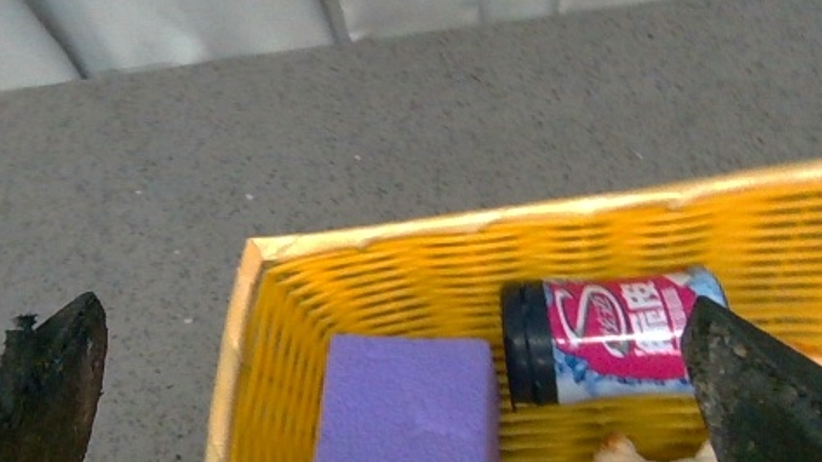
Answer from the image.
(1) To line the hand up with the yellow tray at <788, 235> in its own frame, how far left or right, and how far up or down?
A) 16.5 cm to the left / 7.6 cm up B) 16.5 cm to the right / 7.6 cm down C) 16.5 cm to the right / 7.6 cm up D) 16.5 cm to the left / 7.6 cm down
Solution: B) 16.5 cm to the right / 7.6 cm down
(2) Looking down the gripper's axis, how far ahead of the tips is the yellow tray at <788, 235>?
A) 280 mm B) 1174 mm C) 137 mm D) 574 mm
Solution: C) 137 mm
